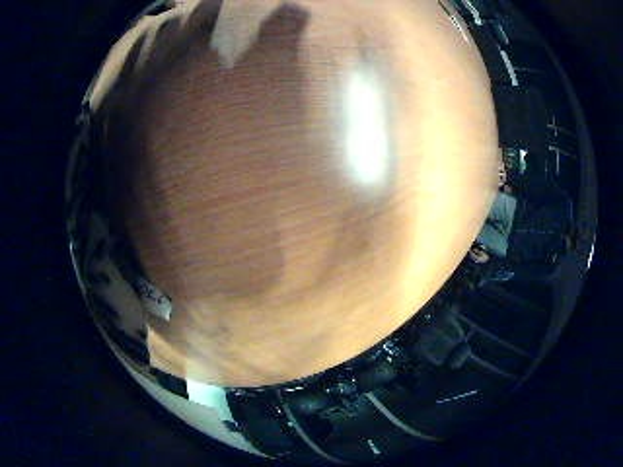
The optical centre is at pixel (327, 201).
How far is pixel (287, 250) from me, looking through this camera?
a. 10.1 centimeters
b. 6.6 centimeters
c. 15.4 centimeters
b
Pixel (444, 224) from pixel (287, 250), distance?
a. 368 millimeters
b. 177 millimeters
b
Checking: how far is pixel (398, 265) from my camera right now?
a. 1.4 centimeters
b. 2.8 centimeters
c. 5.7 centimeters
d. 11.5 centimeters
d
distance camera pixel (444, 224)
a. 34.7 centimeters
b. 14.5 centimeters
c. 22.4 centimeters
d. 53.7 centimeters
b
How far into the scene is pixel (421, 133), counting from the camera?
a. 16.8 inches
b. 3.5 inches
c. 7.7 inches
b
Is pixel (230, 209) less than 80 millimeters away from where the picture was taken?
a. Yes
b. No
a
